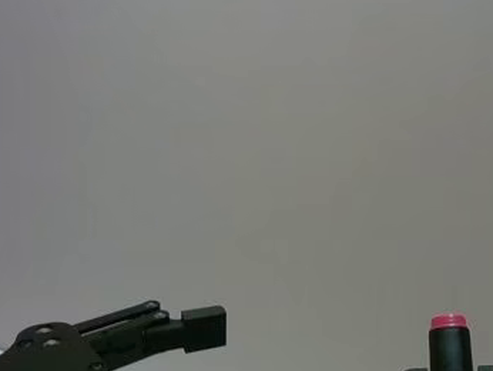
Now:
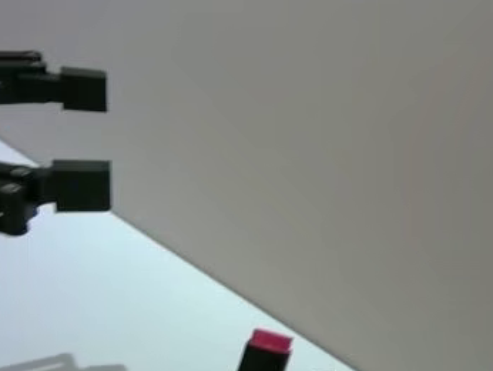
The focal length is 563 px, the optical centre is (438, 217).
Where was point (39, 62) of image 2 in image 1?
[160, 311]
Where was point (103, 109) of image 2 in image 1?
[222, 343]
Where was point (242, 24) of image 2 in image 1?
[295, 212]
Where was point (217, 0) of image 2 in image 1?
[265, 193]
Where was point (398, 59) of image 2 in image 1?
[466, 222]
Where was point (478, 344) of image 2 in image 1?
out of view
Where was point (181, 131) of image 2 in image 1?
[239, 324]
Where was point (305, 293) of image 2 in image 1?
out of view
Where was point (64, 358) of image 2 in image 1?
out of view
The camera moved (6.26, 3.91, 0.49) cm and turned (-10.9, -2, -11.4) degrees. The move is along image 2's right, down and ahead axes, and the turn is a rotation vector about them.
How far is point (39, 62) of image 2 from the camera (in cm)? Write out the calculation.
Same point in image 1: (160, 311)
Lens distortion: too large to triangulate
Depth by eye ≈ 25.0 cm
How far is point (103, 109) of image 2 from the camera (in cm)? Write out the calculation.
Same point in image 1: (222, 343)
Lens distortion: small
Corrected for the turn = (222, 343) rotated by (10.9, 2, 11.4) degrees = (238, 192)
Disparity in x = 238 - 103 = 135 px
Pixels from centre = 238 - 438 = -200 px
Depth = (focal length · move right - pixels from centre · move ahead) / disparity = (563 · 6.26 - (-200) · 0.49) / 135 = (3524.38 - (-98)) / 135 = 3622.38 / 135 = 26.8 cm
